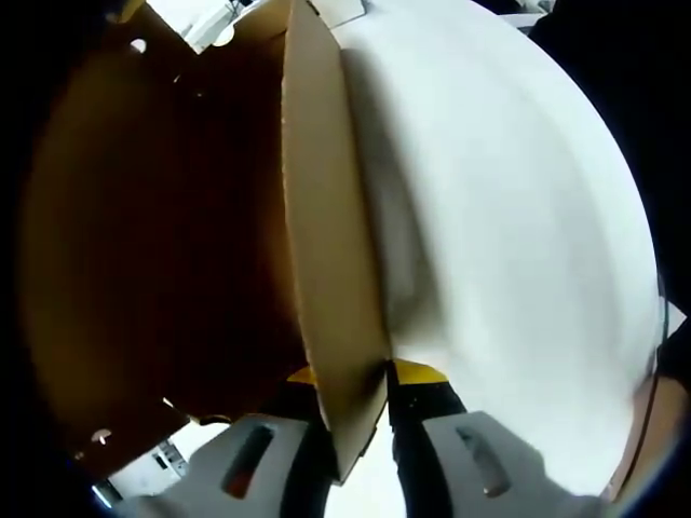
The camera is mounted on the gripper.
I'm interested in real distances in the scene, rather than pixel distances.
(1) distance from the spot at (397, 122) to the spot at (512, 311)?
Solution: Roughly 142 mm.
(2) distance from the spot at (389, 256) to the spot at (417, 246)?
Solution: Roughly 18 mm.
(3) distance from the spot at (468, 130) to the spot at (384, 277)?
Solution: Roughly 111 mm.
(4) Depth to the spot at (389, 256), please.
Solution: I'd estimate 136 mm.
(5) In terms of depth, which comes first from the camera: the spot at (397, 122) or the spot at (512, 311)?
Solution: Should be the spot at (512, 311).
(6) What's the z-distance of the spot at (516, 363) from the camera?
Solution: About 108 mm from the camera.
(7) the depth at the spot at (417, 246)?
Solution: About 131 mm.
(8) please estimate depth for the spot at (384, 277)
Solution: About 137 mm from the camera.
